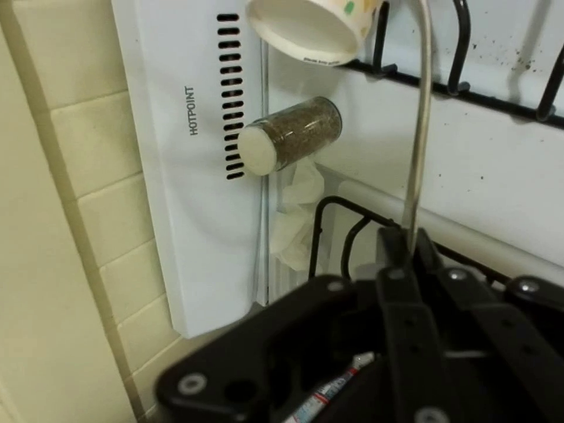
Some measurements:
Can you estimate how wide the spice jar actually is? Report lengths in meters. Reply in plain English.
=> The width across the spice jar works out to 0.041 m.
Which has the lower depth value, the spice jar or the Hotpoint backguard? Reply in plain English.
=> From the camera's viewpoint, the closer of the spice jar and the Hotpoint backguard is the spice jar.
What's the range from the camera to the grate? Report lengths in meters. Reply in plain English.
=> Measured from the camera, the grate is 0.297 m away.
